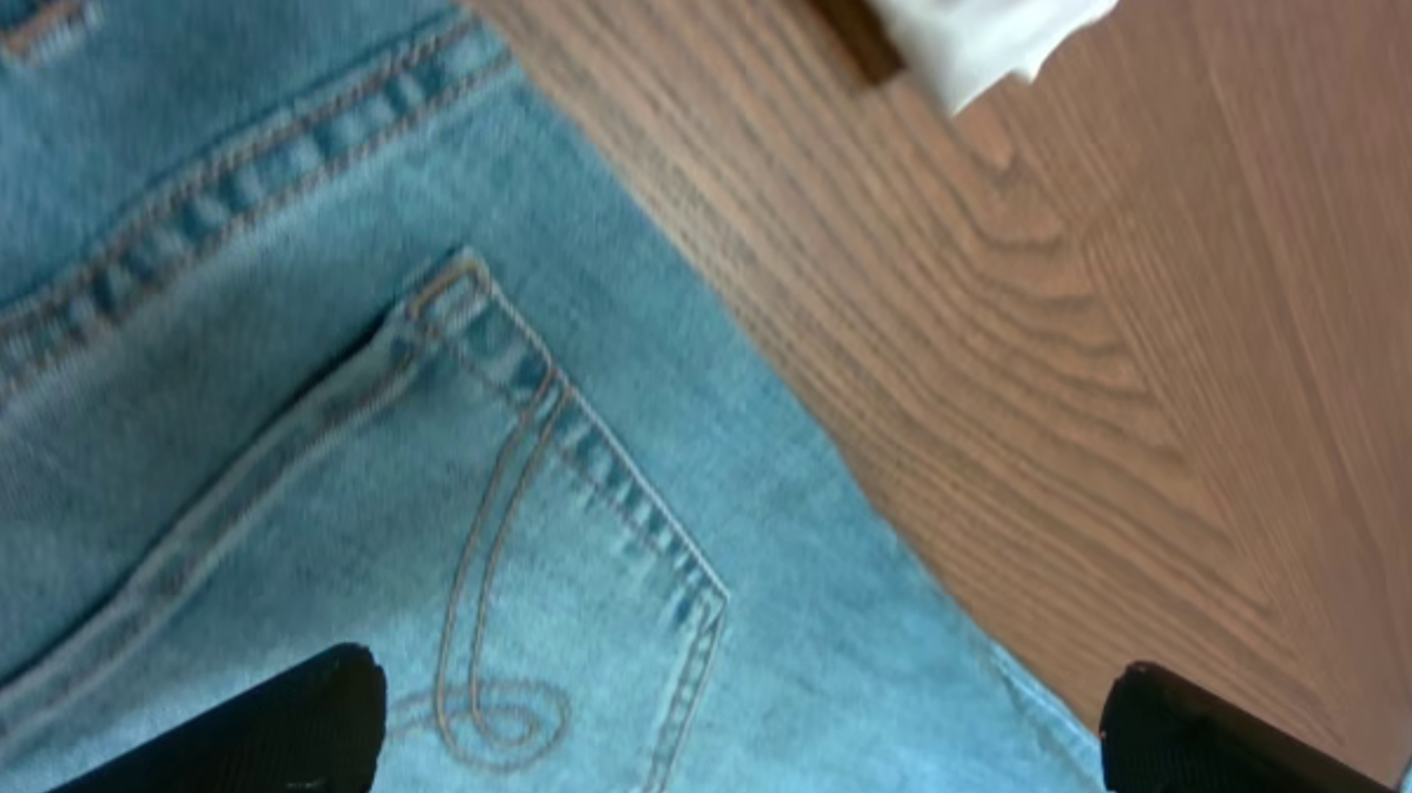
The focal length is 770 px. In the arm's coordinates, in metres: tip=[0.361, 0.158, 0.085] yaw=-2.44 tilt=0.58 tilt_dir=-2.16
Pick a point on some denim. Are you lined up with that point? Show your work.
Denim: pixel (398, 420)
Spot straight below the gripper: (521, 462)
Gap right in the picture: about -0.024 m
Gap up in the picture: about 0.015 m
Picture right, in the arm's axes = (cos(yaw), sin(yaw)) = (cos(-2.44), sin(-2.44)) = (-0.764, -0.645)
Picture up, in the arm's axes = (-sin(yaw), cos(yaw)) = (0.645, -0.764)
Move = gap right * picture right + gap up * picture up = -0.024 * (-0.764, -0.645) + 0.015 * (0.645, -0.764) = (0.028, 0.004) m
Target = tip + move = (0.361, 0.158) + (0.028, 0.004) = (0.389, 0.162) m
Distance to move = sqrt(0.028^2 + 0.004^2) = 0.028 m
Lined up (within 0.02 m)? 0.028 >= 0.02, so no
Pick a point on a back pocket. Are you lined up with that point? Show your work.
Back pocket: pixel (441, 525)
Spot straight below the gripper: (521, 462)
Gap right in the picture: about -0.018 m
Gap up in the picture: about -0.011 m
Picture right, in the arm's axes = (cos(yaw), sin(yaw)) = (cos(-2.44), sin(-2.44)) = (-0.764, -0.645)
Picture up, in the arm's axes = (-sin(yaw), cos(yaw)) = (0.645, -0.764)
Move = gap right * picture right + gap up * picture up = -0.018 * (-0.764, -0.645) + (-0.011) * (0.645, -0.764) = (0.007, 0.020) m
Target = tip + move = (0.361, 0.158) + (0.007, 0.020) = (0.368, 0.178) m
Distance to move = sqrt(0.007^2 + 0.020^2) = 0.021 m
Lined up (within 0.02 m)? 0.021 >= 0.02, so no
